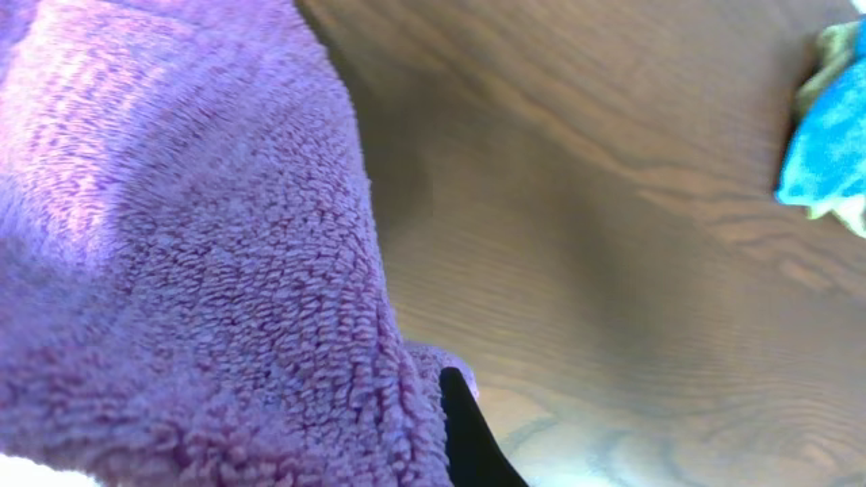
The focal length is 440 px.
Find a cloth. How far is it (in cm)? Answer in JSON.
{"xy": [822, 183], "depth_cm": 42.6}
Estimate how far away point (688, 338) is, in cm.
37.3
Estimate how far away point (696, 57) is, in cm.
37.7
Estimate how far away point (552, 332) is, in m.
0.304
